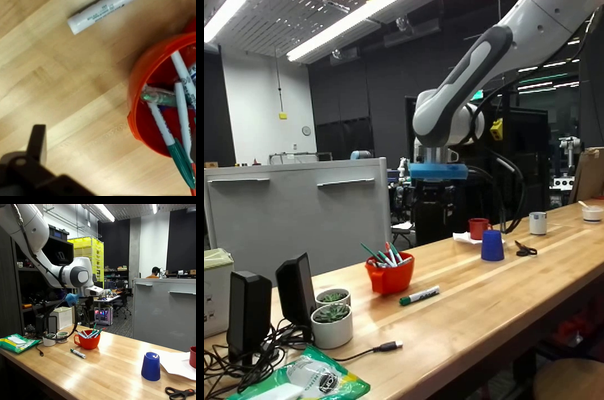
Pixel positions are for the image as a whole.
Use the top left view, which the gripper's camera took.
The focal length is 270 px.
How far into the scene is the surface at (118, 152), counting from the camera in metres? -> 0.391
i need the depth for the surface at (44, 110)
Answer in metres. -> 0.345
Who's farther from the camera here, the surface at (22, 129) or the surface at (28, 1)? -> surface at (22, 129)
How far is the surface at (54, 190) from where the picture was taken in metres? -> 0.086
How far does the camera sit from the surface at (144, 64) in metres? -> 0.290
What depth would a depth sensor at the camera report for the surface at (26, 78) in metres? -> 0.323
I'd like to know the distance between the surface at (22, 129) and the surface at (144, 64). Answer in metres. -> 0.179
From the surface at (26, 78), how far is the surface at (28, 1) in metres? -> 0.089
